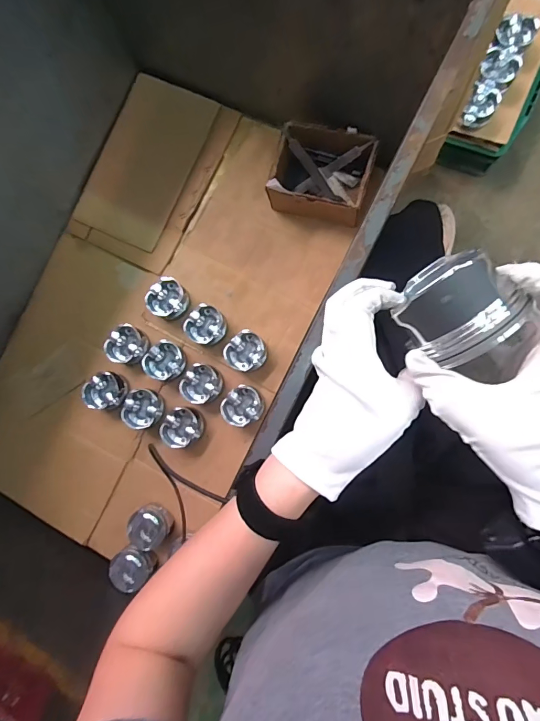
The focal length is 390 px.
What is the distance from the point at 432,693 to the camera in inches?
7.31

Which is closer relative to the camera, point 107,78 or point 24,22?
point 24,22

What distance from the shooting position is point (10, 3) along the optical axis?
2.097 ft

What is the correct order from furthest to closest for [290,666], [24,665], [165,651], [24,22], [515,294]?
[24,665] → [24,22] → [165,651] → [515,294] → [290,666]

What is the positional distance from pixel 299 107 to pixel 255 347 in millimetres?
510

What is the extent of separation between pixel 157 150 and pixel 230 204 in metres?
0.222

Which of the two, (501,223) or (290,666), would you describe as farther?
(501,223)

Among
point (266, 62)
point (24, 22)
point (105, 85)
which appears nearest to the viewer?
point (24, 22)

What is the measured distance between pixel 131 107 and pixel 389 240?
26.73 inches

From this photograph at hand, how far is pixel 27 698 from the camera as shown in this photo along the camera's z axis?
982mm

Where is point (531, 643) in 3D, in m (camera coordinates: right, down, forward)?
(0.138, 0.149, 0.207)

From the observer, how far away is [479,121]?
875 millimetres

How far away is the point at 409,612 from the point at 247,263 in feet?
2.496

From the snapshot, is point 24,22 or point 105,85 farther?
point 105,85

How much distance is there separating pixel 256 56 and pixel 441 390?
2.714 feet

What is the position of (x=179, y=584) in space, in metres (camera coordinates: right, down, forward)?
(-0.067, 0.166, 0.290)

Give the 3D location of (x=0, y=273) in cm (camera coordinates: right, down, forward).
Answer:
(-58.3, -18.7, 84.5)

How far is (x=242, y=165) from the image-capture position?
35.20 inches

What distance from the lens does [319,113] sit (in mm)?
798

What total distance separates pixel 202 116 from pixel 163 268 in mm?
367

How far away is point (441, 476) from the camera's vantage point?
408 millimetres

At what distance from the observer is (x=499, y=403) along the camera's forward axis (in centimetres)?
24.0

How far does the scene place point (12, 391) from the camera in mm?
931
